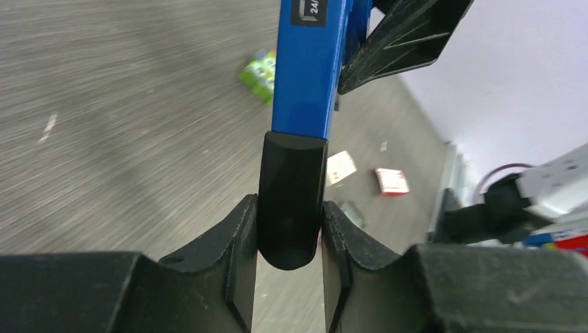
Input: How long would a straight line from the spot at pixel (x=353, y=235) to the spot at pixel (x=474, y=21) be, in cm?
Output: The direct distance between the spot at pixel (x=353, y=235) and the spot at pixel (x=474, y=21) works out to 71.9 cm.
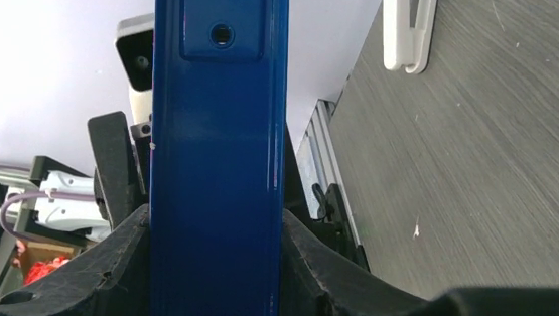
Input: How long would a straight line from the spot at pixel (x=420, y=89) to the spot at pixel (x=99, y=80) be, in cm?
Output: The direct distance between the spot at pixel (x=420, y=89) and the spot at pixel (x=99, y=80) works out to 53.7 cm.
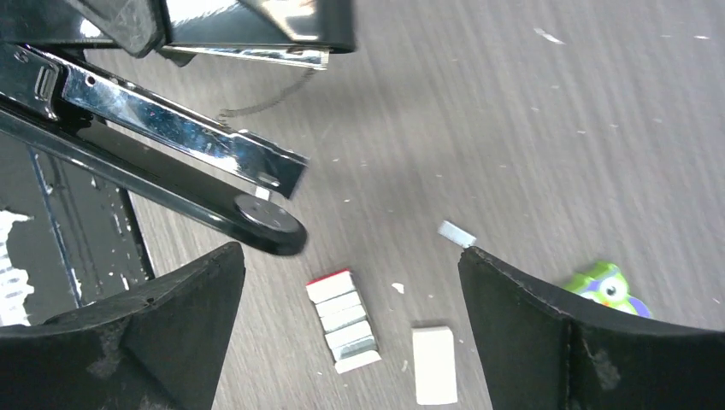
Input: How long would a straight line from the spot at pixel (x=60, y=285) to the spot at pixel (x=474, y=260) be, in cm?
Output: The direct distance between the spot at pixel (x=60, y=285) and the spot at pixel (x=474, y=260) works out to 33.8 cm.
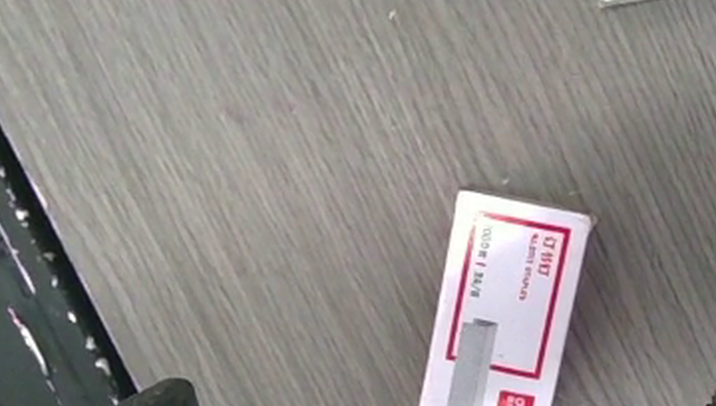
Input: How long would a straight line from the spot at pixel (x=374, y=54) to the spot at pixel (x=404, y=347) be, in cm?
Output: The direct distance between the spot at pixel (x=374, y=54) and the spot at pixel (x=404, y=347) works out to 8.5 cm.
